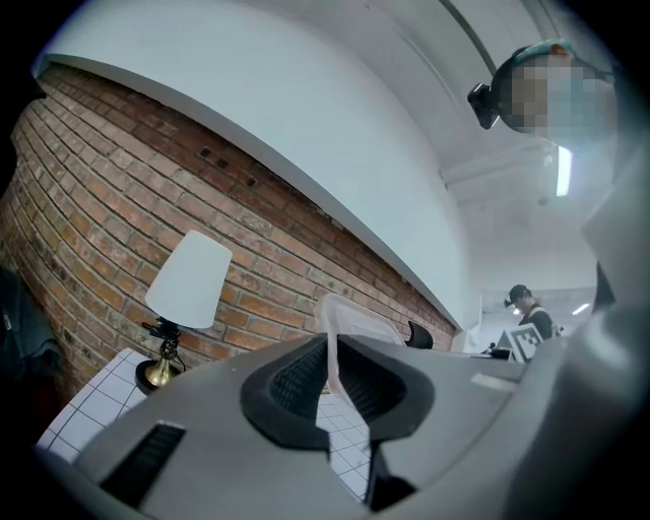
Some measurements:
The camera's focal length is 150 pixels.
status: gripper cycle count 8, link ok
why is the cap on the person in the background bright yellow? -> It's not yellow, it's dark.
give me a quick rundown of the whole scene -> A grey gripper with black fingers is over a white tiled surface, with a clear plastic container by its fingertips. Behind it is a brick wall with a white section above. Someone with a blurred-out face is at the upper right, and another person in a dark cap is further back.
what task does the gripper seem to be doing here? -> It looks like it's handling a clear plastic container over a tiled surface, though the exact task isn't certain.
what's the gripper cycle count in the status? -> The gripper cycle count is 8.
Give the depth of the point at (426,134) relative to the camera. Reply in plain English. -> The point at (426,134) is at a depth of 1259mm.
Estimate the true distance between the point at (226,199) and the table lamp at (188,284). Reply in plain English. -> A string stretched from the point at (226,199) to the table lamp at (188,284) would measure 310mm.
